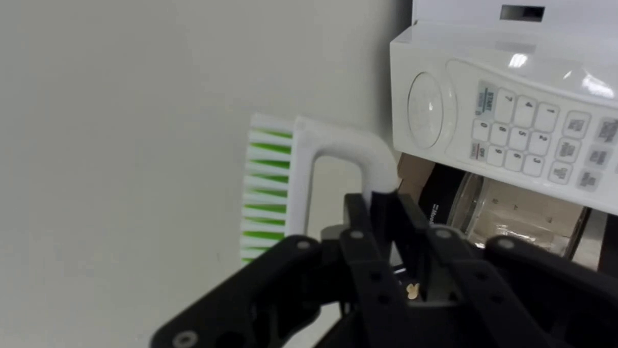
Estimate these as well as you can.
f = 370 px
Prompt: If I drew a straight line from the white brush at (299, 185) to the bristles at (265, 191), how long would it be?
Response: 21 mm

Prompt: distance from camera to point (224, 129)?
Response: 195 mm

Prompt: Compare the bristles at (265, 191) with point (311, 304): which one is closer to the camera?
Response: point (311, 304)

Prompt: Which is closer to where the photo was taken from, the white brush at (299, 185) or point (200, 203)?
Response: the white brush at (299, 185)

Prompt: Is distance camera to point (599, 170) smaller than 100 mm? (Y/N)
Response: N

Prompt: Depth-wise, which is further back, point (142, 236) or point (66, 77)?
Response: point (142, 236)

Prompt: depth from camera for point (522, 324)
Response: 77 mm

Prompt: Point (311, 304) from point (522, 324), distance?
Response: 64 mm

